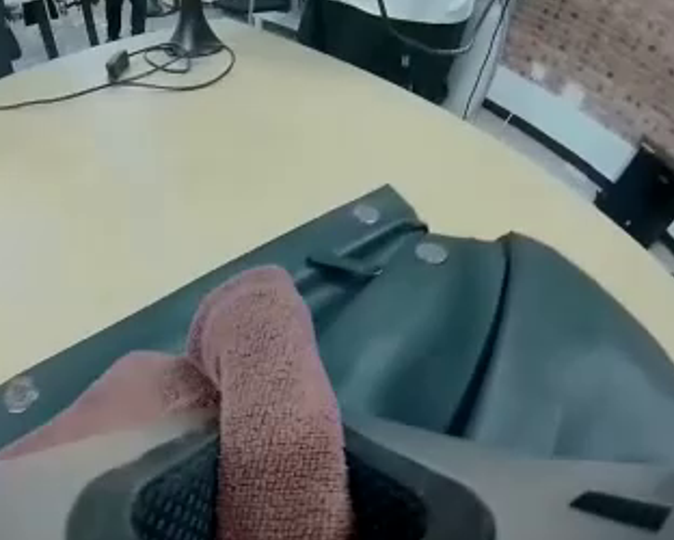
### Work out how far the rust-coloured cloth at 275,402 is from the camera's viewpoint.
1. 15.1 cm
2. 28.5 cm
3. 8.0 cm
3

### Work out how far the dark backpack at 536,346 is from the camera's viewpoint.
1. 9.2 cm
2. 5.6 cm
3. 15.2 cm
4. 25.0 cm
3

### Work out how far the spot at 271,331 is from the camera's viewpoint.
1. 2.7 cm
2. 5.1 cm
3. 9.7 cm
3

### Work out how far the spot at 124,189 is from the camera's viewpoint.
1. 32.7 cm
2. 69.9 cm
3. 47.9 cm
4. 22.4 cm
4

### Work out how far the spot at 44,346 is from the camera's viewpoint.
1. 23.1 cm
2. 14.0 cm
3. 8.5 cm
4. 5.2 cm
2

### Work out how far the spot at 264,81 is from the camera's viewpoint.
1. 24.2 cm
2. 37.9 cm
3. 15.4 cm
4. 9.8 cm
2

